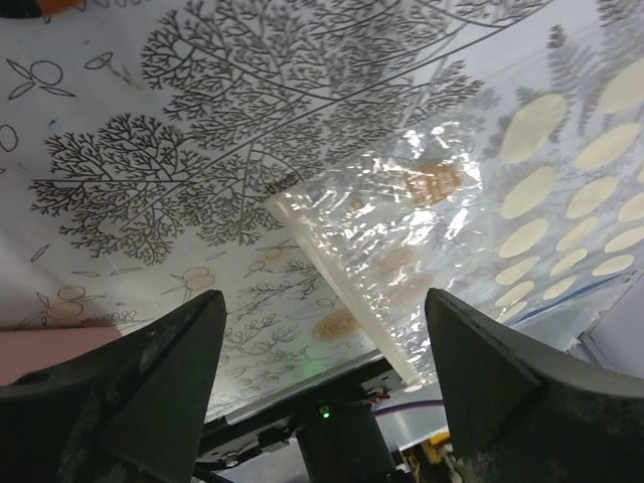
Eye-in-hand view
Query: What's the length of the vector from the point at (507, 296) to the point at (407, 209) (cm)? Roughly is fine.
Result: About 17 cm
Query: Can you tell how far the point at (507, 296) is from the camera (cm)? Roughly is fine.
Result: About 31 cm
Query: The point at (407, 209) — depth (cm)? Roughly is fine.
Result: About 18 cm
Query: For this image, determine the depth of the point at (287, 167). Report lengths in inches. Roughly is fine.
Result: About 5 in
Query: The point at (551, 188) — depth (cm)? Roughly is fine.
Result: About 21 cm
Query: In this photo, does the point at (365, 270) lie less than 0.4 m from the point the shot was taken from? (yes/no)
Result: Yes
